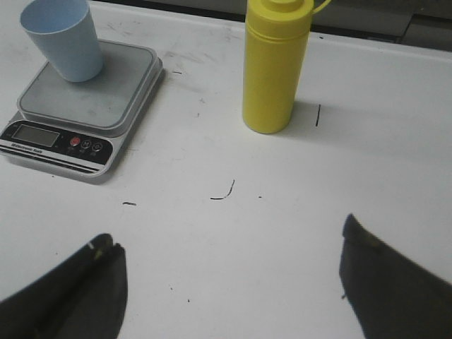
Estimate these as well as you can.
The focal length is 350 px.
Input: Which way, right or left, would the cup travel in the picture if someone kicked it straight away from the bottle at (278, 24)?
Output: left
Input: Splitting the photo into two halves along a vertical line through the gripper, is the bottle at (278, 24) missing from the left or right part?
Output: left
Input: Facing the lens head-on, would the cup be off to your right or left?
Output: right
